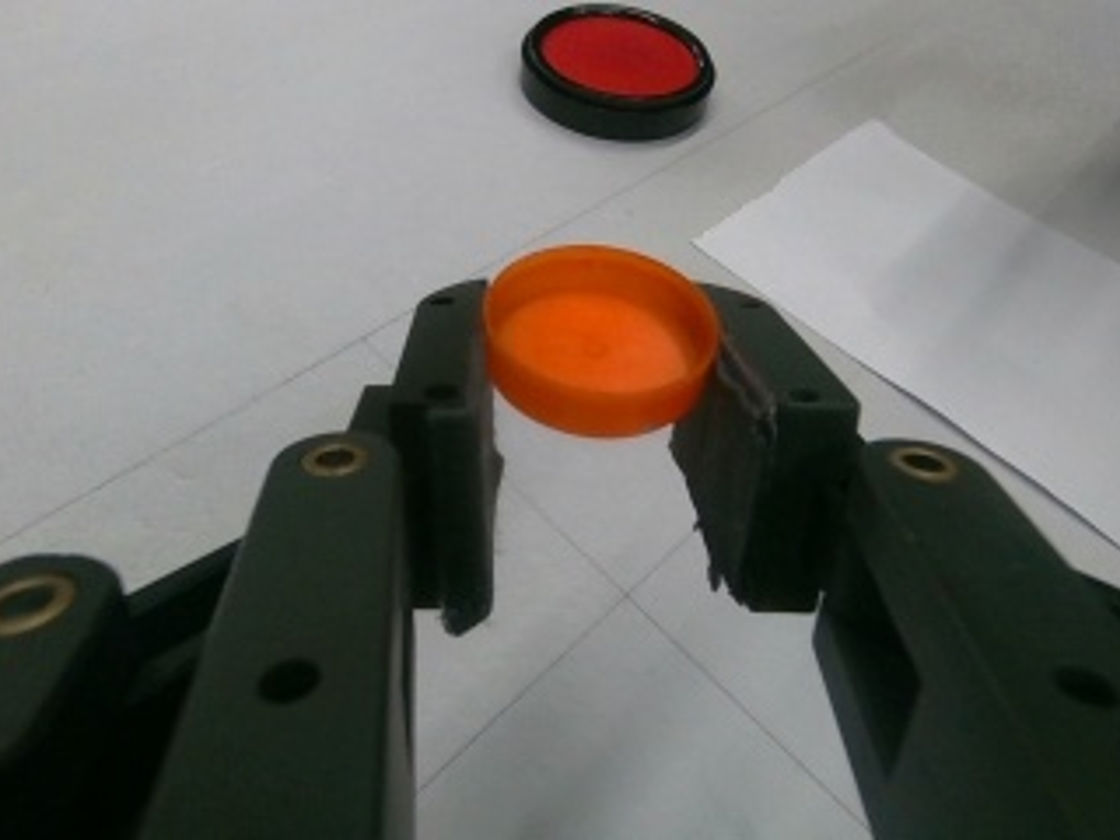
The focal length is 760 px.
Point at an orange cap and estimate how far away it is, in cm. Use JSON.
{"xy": [600, 323], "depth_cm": 10.7}
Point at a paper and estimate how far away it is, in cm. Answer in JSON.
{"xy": [1111, 390], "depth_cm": 21.1}
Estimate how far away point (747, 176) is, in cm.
25.3
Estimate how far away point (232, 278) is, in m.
0.203
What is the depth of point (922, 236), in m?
0.244
